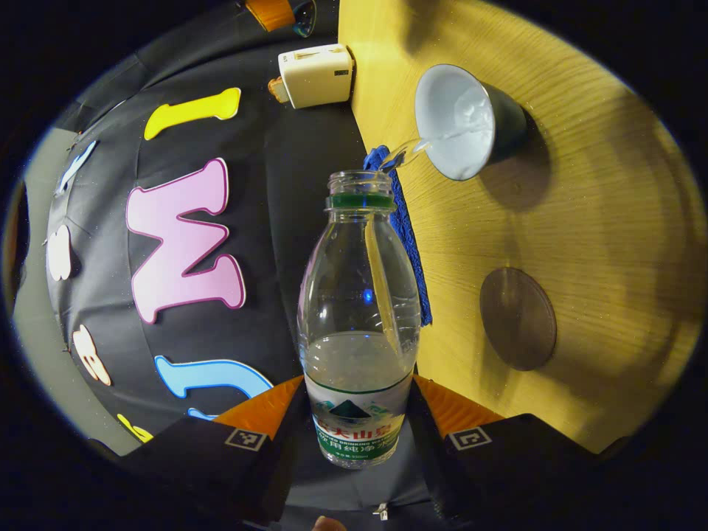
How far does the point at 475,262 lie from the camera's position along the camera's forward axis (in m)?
0.199

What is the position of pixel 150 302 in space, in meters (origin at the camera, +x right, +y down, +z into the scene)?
(-0.434, 0.088, 0.359)

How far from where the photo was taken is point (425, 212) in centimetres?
28.2

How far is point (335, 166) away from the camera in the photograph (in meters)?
0.457

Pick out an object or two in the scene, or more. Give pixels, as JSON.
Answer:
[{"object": "round coaster", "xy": [518, 318]}, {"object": "water bottle", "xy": [357, 324]}, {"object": "teacup", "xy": [462, 122]}]

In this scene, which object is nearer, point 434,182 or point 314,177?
point 434,182

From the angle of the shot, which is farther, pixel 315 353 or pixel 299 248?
pixel 299 248

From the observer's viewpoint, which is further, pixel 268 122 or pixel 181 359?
pixel 268 122

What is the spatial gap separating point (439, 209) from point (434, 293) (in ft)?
0.460

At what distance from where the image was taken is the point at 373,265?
96 mm

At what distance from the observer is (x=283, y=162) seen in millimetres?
429

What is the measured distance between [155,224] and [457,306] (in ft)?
1.882

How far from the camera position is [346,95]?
0.427 m

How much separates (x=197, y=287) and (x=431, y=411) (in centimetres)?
44.3

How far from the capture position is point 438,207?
0.243 metres

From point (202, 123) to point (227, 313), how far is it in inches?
20.09

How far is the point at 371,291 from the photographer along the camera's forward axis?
3.72 inches

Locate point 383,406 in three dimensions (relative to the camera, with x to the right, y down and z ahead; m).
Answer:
(0.015, 0.079, 0.096)
